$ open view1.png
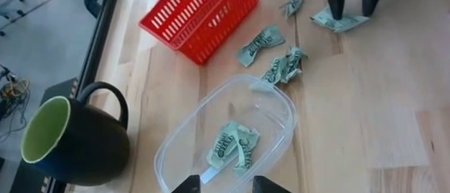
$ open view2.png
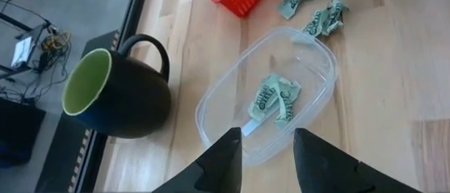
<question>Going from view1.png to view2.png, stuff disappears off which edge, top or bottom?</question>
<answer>top</answer>
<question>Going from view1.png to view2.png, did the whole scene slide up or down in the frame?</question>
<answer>up</answer>
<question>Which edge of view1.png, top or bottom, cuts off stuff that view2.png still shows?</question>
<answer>bottom</answer>
